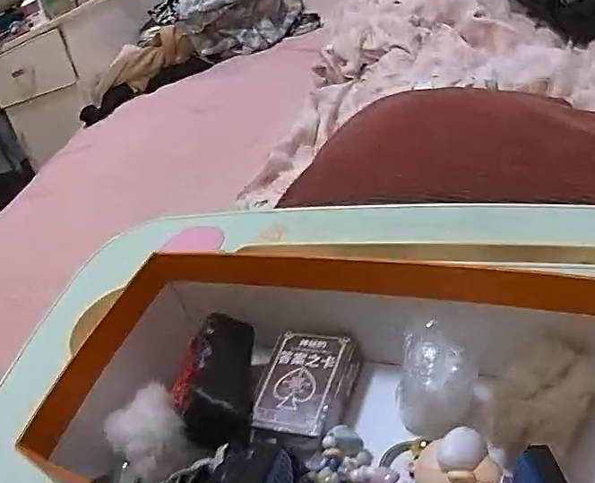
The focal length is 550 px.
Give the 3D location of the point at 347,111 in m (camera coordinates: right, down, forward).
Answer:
(0.073, -0.206, 0.854)

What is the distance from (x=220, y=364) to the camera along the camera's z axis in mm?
246

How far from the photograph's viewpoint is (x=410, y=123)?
40.3 cm

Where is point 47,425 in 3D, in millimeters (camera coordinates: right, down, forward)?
(-113, 75, 216)

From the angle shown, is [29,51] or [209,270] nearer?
[209,270]

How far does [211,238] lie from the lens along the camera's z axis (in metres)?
0.398

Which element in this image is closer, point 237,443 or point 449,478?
point 449,478

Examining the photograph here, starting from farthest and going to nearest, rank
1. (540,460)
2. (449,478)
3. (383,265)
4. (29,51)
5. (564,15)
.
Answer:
(29,51)
(564,15)
(383,265)
(449,478)
(540,460)

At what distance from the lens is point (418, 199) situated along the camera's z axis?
0.365m

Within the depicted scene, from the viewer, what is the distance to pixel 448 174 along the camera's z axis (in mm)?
357

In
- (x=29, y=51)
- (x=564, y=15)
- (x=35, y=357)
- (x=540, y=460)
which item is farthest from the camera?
(x=29, y=51)

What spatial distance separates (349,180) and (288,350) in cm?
16.9

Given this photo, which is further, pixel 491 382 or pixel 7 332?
pixel 7 332

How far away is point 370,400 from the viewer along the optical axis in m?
0.245

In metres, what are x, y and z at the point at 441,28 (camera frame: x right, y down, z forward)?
(0.244, -0.395, 0.930)

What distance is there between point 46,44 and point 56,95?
148mm

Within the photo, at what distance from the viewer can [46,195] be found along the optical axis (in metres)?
1.020

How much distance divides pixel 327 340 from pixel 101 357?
0.356 feet

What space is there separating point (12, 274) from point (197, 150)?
1.226ft

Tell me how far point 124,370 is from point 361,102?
2.237 ft

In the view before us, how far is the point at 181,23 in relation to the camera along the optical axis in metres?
1.353

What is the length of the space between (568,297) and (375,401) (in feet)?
0.336

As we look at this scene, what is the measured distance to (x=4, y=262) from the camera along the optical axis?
2.798 feet
